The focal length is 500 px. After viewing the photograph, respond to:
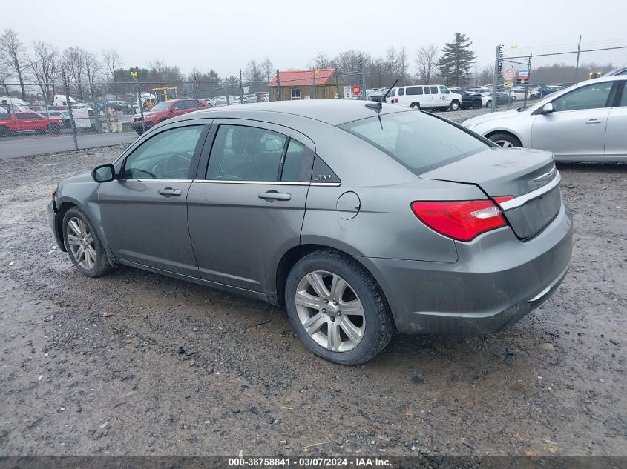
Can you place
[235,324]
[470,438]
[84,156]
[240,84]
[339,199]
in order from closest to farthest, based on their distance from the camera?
[470,438], [339,199], [235,324], [84,156], [240,84]

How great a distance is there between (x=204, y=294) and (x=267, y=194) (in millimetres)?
1568

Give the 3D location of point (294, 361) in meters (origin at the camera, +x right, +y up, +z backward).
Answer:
(-0.12, -0.83, -3.22)

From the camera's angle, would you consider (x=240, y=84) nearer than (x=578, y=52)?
No

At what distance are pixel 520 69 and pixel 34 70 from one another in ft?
212

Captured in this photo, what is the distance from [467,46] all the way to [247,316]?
84.4m

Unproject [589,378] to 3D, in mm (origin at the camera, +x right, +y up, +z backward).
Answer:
(1589, -833, -2854)

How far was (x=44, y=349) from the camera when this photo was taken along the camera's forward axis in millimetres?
3541

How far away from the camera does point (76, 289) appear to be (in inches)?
183

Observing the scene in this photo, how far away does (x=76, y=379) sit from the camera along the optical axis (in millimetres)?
3129

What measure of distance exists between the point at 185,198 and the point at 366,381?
1.83 metres

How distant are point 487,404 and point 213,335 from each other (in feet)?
6.35

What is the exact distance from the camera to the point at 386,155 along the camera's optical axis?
295cm

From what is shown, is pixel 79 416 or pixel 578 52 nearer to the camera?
pixel 79 416

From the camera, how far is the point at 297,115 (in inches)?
131

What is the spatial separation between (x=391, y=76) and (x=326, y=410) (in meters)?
63.1

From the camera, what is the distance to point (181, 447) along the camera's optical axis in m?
2.49

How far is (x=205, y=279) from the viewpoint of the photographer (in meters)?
3.76

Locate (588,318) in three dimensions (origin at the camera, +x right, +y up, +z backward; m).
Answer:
(1.97, -0.61, -3.56)

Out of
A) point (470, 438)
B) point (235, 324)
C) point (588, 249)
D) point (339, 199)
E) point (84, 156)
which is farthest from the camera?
point (84, 156)

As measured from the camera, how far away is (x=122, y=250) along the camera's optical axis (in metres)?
4.34

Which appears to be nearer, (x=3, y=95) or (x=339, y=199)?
(x=339, y=199)

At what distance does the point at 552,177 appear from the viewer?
3.16 m
